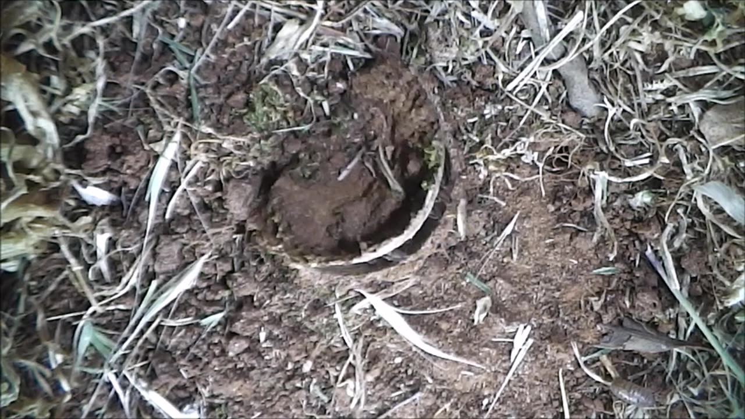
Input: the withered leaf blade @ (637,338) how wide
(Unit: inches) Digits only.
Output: 0.2
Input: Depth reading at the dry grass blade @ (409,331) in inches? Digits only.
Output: 9.5
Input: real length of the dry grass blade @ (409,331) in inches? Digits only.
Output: 1.1
